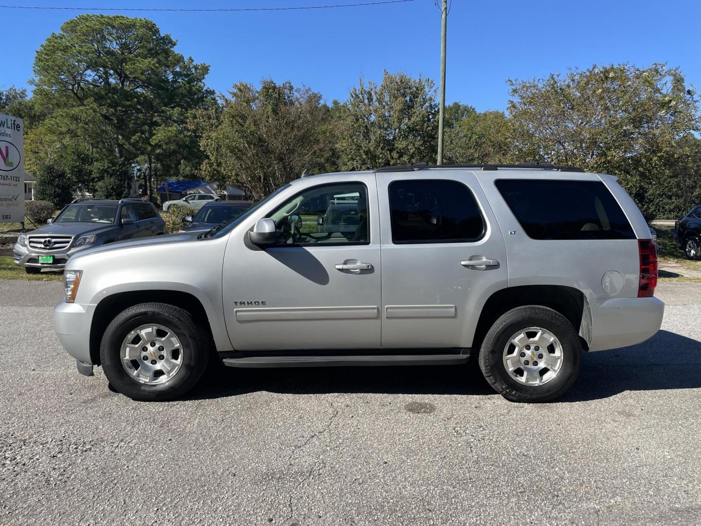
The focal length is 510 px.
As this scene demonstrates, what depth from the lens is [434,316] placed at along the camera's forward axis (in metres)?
4.20

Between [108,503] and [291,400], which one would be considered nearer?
[108,503]

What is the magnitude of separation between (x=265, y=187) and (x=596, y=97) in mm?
13308

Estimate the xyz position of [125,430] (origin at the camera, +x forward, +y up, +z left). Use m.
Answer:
(3.79, -1.24, 1.67)

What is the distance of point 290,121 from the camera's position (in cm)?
2088

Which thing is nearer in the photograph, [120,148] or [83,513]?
[83,513]

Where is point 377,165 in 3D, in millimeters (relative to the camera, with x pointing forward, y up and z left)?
(25156, 4786, -1307)

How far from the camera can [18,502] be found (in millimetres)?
2902

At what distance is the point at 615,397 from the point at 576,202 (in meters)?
1.76

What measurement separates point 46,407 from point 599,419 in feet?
14.7

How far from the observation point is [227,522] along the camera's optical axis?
2.73 meters

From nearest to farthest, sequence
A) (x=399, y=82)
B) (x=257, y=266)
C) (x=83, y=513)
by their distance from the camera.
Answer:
(x=83, y=513), (x=257, y=266), (x=399, y=82)

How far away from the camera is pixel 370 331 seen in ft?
13.9

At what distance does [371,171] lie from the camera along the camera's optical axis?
454 centimetres

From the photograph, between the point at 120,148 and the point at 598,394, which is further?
the point at 120,148

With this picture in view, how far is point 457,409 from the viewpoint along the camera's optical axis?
4.23 m

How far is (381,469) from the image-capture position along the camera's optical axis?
329 cm

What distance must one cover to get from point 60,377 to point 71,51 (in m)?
44.0

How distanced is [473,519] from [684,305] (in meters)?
7.66

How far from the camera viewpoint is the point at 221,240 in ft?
13.8

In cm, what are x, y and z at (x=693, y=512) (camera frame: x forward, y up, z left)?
(284, -139, -191)

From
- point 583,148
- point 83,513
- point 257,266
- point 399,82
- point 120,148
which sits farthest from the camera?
point 120,148

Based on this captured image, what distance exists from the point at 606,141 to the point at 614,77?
1.86 metres
